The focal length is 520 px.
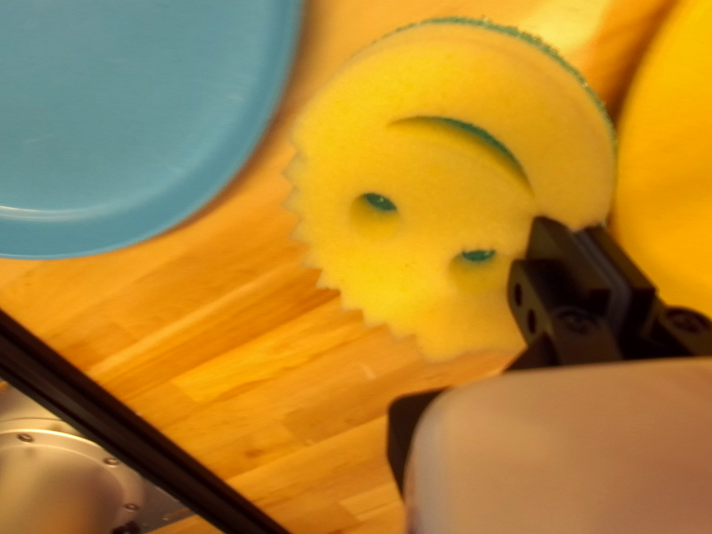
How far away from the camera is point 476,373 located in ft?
1.111

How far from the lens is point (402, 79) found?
130 mm

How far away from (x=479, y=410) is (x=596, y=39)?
0.206m

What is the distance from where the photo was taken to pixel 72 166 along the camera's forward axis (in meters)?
0.248

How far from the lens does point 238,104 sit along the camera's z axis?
0.231 meters

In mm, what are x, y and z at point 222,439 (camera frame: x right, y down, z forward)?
(-95, 123, 374)

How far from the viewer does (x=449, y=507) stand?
0.207 feet

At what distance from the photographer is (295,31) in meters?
0.210

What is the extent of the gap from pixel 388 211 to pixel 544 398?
0.310 ft

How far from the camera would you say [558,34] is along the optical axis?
221 mm

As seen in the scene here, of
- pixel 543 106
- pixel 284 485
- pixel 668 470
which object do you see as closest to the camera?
pixel 668 470

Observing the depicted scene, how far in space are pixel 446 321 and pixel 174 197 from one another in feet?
0.493

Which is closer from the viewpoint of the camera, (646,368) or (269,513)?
(646,368)

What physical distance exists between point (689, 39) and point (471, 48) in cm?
15.0

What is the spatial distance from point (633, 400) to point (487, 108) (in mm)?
82

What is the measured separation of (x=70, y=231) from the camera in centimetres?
25.8

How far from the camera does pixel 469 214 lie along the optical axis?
0.149 m

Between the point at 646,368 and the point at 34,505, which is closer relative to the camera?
the point at 646,368

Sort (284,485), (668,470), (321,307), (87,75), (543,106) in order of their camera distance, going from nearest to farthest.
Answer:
(668,470), (543,106), (87,75), (321,307), (284,485)

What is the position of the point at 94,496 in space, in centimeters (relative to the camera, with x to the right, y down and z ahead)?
(-18.6, 16.3, 37.2)

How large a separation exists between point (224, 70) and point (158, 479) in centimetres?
29.6

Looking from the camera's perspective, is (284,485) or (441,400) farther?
(284,485)

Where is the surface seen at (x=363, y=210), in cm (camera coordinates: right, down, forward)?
(0.2, -1.7, 15.9)
